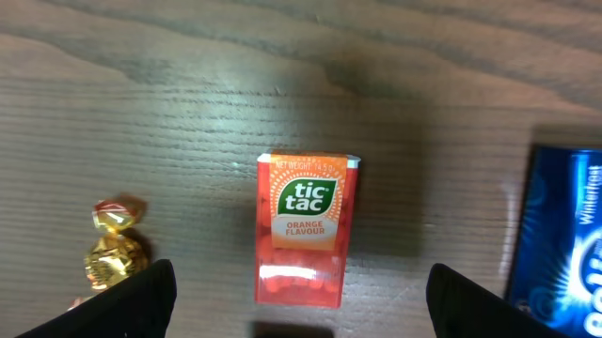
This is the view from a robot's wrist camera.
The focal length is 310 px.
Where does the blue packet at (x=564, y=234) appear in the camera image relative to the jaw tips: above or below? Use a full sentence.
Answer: The blue packet at (x=564, y=234) appears above the jaw tips in the camera image.
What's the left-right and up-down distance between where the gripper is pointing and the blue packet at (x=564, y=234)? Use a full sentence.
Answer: The planar move that aligns the end effector with the blue packet at (x=564, y=234) is 96 millimeters right and 5 millimeters up.
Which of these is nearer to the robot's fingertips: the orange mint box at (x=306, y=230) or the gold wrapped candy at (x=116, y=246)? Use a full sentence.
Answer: Of the orange mint box at (x=306, y=230) and the gold wrapped candy at (x=116, y=246), the one the claw is nearest to is the orange mint box.
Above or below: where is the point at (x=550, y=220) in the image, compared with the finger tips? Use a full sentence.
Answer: In the image, the point at (x=550, y=220) is above the finger tips.
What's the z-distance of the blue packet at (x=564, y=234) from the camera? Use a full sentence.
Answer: The estimated depth of the blue packet at (x=564, y=234) from the camera is 109 millimeters.
